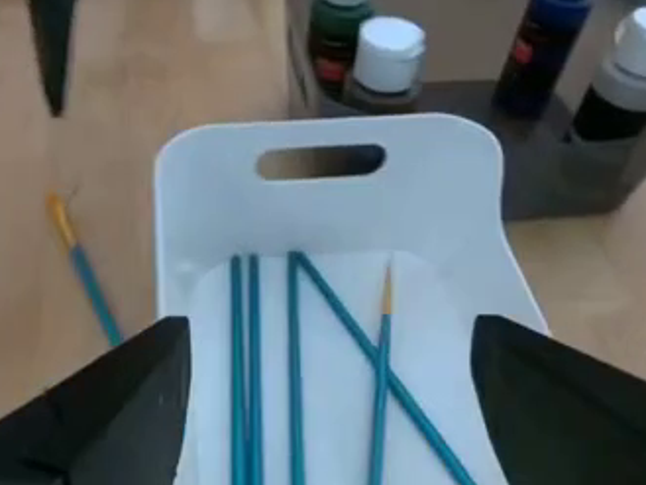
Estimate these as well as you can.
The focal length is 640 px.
Question: Along the viewing direction, how far away is the spot at [260, 75]? Tell me briefly.
Answer: I'd estimate 0.414 metres.

Question: What depth does the camera see the spot at [59, 112] at? Tell me briefly.
Answer: About 0.257 metres from the camera.

Question: Who's farther from the camera here, the spot at [246, 203] or the spot at [118, 220]? Tell me briefly.
Answer: The spot at [118, 220], it's more distant.

Question: Along the viewing direction, how far away is the spot at [209, 215]? Tell me briefly.
Answer: Around 0.273 metres.

Question: ok so the spot at [142, 250] and the spot at [580, 370], which one is further away from the camera in this shot
Tell me briefly.
Answer: That's the spot at [142, 250].

Question: I'm wondering how far the spot at [260, 75] is from the spot at [142, 250]. Tell me briefly.
Answer: Somewhere around 0.161 metres.

Question: Please give distance of the spot at [246, 203] from the spot at [118, 220]. Tell me briefly.
Answer: Around 0.084 metres.

